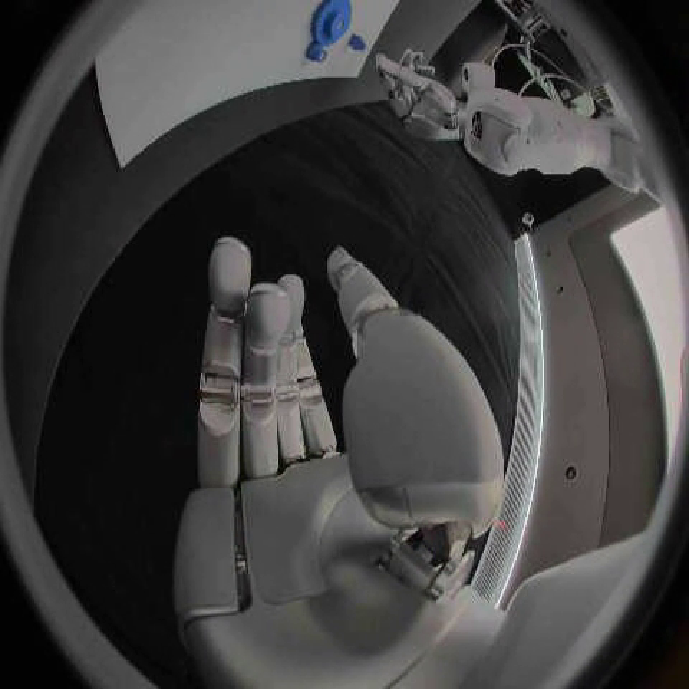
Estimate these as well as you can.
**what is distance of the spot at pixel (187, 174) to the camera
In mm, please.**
148 mm.

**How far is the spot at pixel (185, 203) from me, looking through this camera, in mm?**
166 mm.

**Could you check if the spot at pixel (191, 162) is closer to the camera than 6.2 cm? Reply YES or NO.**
NO.

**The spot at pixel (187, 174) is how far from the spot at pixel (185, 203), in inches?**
1.1 in.

